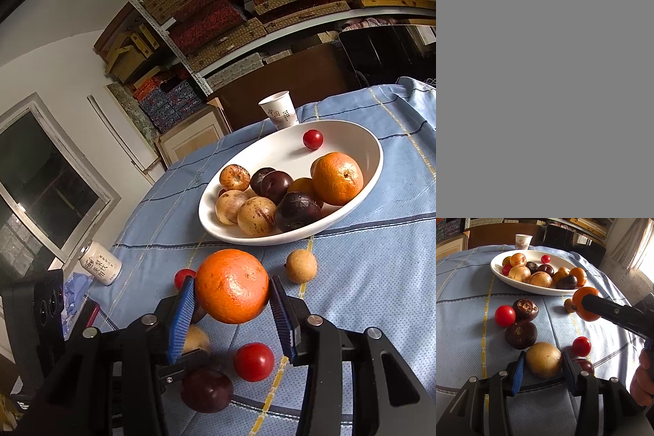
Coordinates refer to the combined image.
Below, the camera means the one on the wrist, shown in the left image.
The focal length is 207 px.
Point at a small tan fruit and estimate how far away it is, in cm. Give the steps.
Position in the image: (301, 267)
Endpoints: (297, 249), (305, 282)
Apparent size = sqrt((305 - 297)^2 + (282 - 249)^2) = 34 px
Actual size: about 2.7 cm
Distance from the camera = focal length * actual size / apparent size = 207 * 2.7 / 34 = 16.4 cm
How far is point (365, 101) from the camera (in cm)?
33.2
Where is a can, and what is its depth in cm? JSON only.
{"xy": [99, 265], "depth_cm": 34.4}
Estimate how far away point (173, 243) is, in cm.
33.4
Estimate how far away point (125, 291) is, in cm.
32.0
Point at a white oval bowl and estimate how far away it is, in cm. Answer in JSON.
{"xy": [208, 218], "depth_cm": 26.6}
